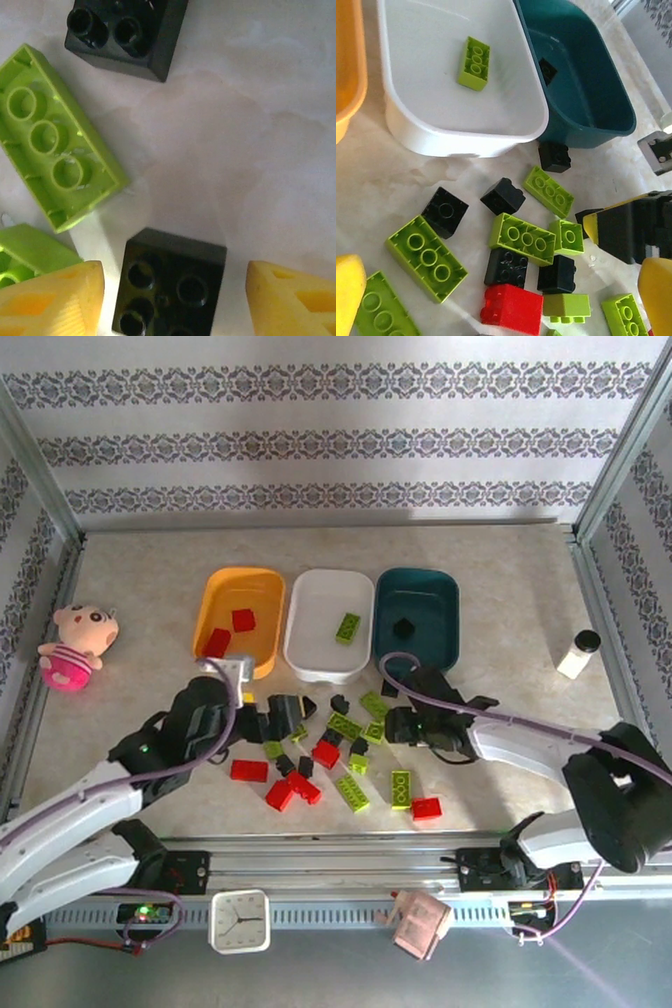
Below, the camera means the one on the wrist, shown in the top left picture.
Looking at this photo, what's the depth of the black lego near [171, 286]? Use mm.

approximately 82 mm

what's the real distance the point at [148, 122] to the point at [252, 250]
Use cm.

approximately 6.0 cm

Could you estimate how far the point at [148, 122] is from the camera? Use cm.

approximately 10.5 cm

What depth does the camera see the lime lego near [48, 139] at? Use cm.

approximately 10.5 cm

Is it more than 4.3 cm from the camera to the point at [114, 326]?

yes

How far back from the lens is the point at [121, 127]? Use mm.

approximately 108 mm

